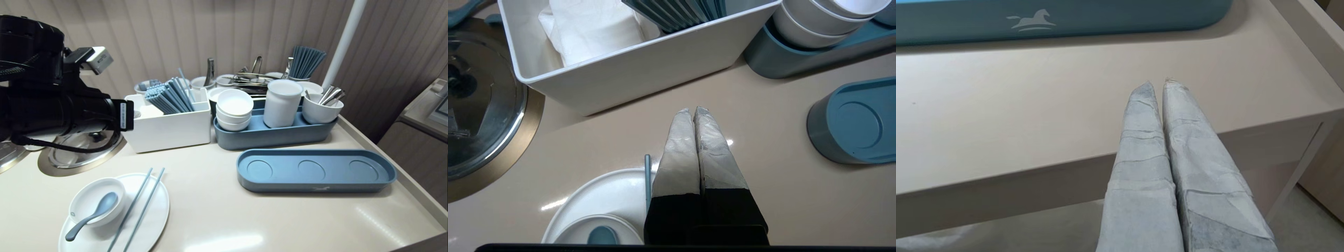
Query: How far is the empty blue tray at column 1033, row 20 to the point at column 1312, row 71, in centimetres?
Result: Roughly 23.9 centimetres.
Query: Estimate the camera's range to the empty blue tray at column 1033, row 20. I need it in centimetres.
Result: Roughly 29.7 centimetres.
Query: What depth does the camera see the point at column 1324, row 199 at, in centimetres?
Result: Roughly 93.0 centimetres.
